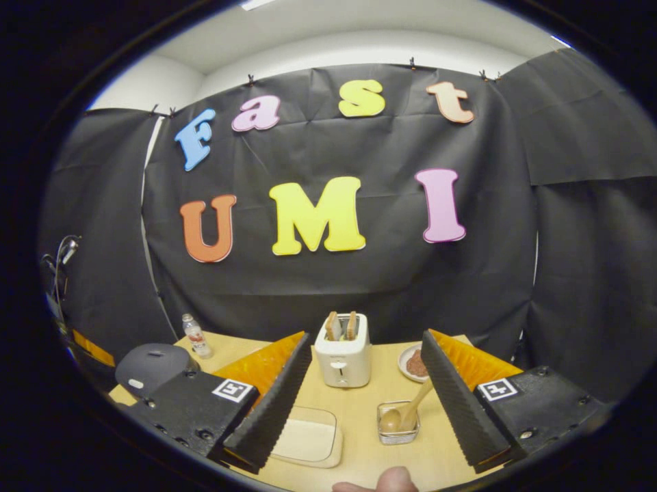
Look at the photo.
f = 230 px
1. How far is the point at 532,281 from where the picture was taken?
Maybe 25.4 inches.
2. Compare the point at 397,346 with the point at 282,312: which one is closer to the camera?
Going with the point at 397,346.
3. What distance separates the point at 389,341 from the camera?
Approximately 31.8 inches.
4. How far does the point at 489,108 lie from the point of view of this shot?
About 25.3 inches.
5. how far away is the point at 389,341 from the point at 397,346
I'd say 6.6 inches.
